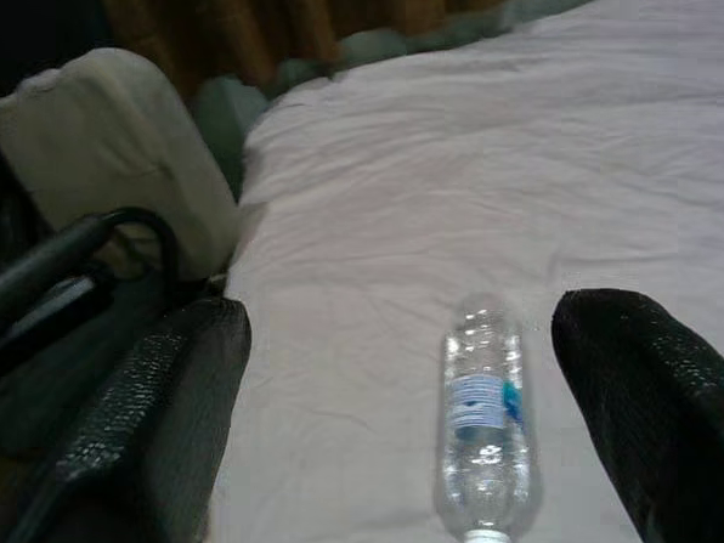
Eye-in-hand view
The spot at pixel column 261, row 143 nearer to the lens than the bottle at column 484, row 430?

No.

depth of the spot at pixel column 382, row 348
[meters]

0.465 m.

Checking: how far is the spot at pixel column 111, row 401 from my camera right now, in meters?

0.062 m.

How long would a straight line from the spot at pixel column 278, row 218 to the spot at pixel column 111, row 401 be, in meters?

0.637 m.

